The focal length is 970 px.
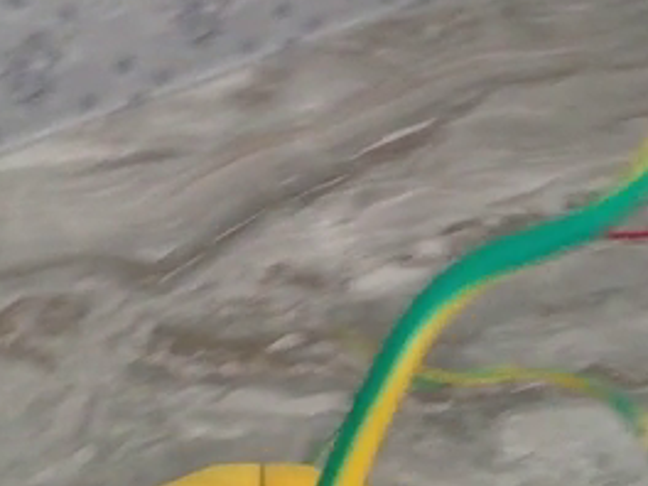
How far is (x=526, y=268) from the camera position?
0.478 m

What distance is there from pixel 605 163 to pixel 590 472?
0.201 metres

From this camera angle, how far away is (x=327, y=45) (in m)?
0.627

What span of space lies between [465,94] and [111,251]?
238 millimetres

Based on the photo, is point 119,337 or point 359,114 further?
point 359,114

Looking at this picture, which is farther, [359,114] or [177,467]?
[359,114]

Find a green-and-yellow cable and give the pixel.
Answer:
(555, 231)

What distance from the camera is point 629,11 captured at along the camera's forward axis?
25.88 inches

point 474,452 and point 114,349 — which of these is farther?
point 114,349

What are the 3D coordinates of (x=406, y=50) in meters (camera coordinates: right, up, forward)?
(0.053, 0.125, 0.622)

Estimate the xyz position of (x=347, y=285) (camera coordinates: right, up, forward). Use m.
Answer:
(0.010, -0.020, 0.468)

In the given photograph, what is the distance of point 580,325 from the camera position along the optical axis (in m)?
0.453

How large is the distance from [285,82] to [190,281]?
17.8 cm

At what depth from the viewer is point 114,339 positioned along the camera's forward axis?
0.443m

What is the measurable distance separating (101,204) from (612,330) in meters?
0.262

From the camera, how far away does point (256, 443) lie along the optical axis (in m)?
0.404

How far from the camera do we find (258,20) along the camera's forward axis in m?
0.624

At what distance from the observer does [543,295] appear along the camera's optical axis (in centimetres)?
46.6
